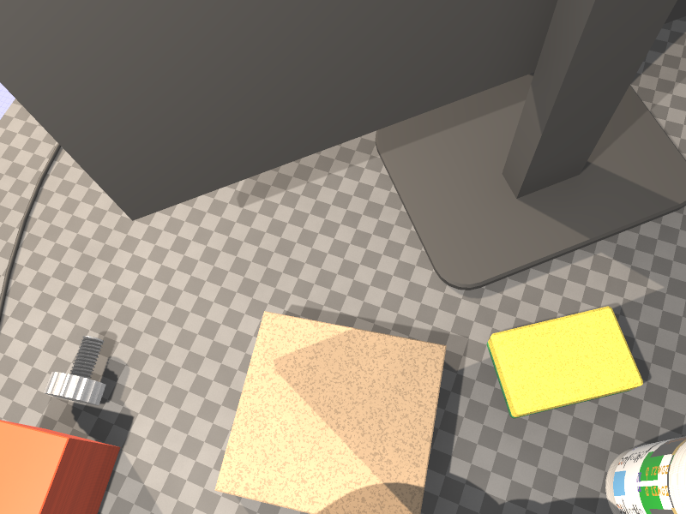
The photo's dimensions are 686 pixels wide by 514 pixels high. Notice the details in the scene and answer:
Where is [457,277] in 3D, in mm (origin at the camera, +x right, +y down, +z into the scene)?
(87, 15, 441)

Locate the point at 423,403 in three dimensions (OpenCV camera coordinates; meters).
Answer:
(0.052, 0.094, 0.376)

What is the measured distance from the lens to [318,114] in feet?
1.05

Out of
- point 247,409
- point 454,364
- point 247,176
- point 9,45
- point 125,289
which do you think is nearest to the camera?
point 9,45

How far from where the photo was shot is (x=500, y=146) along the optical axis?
1.577 feet

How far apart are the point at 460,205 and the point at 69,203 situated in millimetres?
334

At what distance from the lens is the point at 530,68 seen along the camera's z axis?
0.36 m

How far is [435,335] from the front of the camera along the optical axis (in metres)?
0.43

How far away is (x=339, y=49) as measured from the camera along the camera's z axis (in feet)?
0.93

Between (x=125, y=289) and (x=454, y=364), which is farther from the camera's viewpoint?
(x=125, y=289)

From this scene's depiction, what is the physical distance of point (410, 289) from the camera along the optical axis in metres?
0.45

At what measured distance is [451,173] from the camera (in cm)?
47.5

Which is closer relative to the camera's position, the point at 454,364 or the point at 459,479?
the point at 459,479

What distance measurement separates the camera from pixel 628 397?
407 mm

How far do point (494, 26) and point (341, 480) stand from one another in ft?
0.92

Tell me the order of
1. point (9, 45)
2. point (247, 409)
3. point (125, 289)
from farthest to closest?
point (125, 289), point (247, 409), point (9, 45)

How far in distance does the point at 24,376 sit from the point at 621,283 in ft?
1.51

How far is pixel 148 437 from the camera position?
42.5 cm

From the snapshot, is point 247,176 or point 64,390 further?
point 64,390

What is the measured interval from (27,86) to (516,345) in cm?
32.6

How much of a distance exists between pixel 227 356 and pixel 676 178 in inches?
14.76

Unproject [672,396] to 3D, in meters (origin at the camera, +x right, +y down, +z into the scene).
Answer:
(0.229, 0.097, 0.404)

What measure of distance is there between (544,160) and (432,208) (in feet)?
0.30
